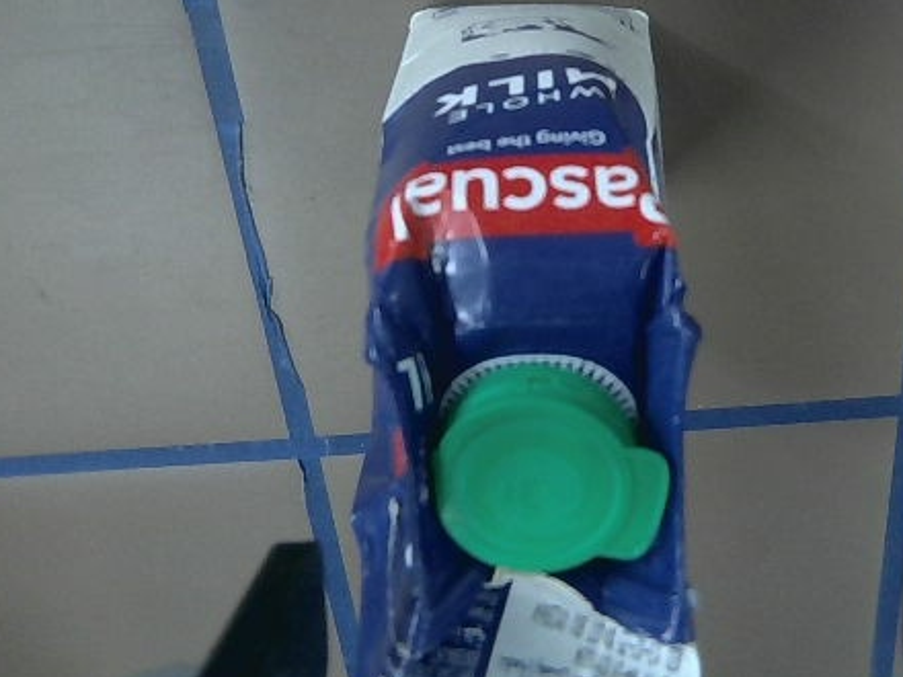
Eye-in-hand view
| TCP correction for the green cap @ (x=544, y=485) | Left by 0.4 in, up by 0.8 in |
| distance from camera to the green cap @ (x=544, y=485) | 5.5 in |
